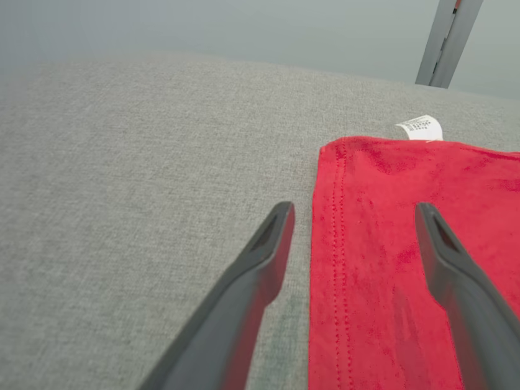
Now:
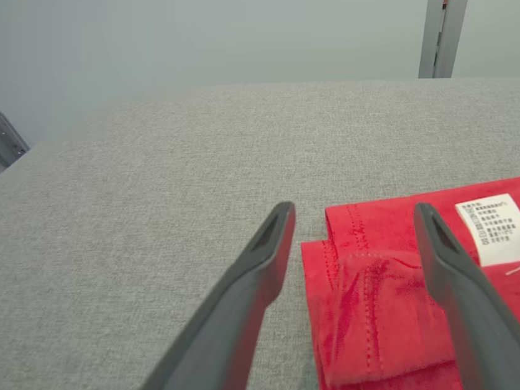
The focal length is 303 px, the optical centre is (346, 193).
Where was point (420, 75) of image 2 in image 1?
[417, 80]
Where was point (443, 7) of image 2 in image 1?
[454, 11]
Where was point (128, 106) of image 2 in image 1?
[83, 63]
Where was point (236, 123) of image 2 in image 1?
[211, 107]
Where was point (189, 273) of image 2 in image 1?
[121, 307]
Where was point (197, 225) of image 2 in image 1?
[141, 238]
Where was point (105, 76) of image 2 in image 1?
[69, 21]
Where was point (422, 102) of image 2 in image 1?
[426, 116]
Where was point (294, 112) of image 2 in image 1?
[281, 104]
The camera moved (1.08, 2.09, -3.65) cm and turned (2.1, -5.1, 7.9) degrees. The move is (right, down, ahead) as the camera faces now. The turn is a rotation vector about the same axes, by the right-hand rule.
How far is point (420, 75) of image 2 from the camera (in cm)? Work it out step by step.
Same point in image 1: (417, 80)
Lens distortion: small
Without the rotation = (417, 80) rotated by (-2.1, 5.1, -7.9) degrees = (429, 79)
Disparity in x = 429 - 420 = 9 px, too small to triangulate
Depth: about 66.5 cm
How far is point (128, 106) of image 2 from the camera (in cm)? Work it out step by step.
Same point in image 1: (83, 63)
Lens distortion: too large to triangulate
Depth: about 34.7 cm
